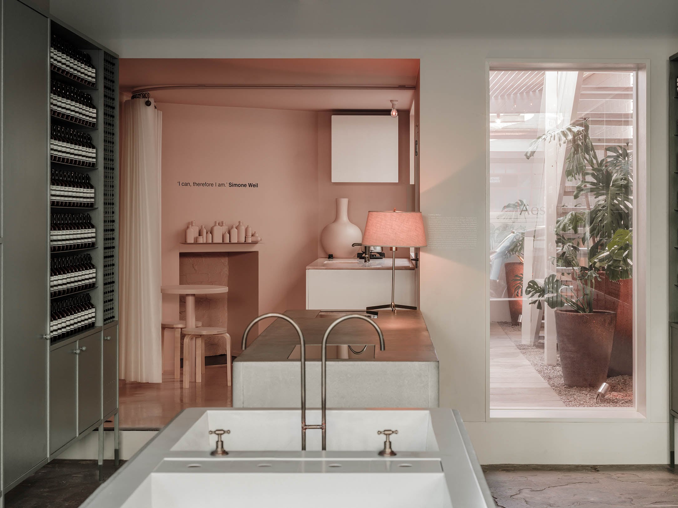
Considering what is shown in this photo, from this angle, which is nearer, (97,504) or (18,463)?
(97,504)

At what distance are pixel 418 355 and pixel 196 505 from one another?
63.1 inches

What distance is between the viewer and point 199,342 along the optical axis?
245 inches

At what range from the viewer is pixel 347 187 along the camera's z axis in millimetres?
7607

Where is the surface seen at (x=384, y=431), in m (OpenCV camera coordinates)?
(0.12, 0.47, 1.75)

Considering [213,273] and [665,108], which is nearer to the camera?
[665,108]

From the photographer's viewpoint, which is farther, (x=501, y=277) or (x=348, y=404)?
(x=501, y=277)

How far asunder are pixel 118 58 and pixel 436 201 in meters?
2.31

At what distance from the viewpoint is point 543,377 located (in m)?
4.51

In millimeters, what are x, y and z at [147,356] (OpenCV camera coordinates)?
(-1715, 912, 5809)

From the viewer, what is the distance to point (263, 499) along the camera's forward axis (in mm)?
1545

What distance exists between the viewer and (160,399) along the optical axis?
5.43m

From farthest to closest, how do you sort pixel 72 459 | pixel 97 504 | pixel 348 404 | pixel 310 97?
pixel 310 97 → pixel 72 459 → pixel 348 404 → pixel 97 504

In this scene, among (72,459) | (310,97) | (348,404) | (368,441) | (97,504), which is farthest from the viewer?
(310,97)

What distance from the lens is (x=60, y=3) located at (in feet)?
14.2

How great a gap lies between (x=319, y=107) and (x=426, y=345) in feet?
14.4

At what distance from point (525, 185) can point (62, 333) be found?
3085 mm

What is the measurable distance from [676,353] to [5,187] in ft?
13.2

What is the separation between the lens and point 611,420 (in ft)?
14.5

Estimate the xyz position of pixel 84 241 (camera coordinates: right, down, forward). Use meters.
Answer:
(-1.52, -0.07, 3.88)

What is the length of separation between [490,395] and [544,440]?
1.48 feet

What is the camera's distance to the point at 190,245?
22.9ft

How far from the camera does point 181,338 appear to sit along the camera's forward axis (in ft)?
23.4
